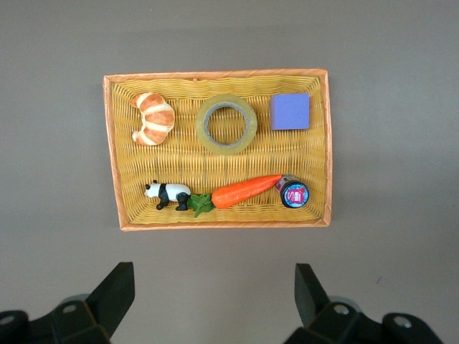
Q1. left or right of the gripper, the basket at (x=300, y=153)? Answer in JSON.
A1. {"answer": "right"}

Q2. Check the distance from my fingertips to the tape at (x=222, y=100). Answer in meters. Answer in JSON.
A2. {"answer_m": 0.38}

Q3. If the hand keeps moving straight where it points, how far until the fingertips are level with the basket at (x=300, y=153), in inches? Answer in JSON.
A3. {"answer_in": 16}

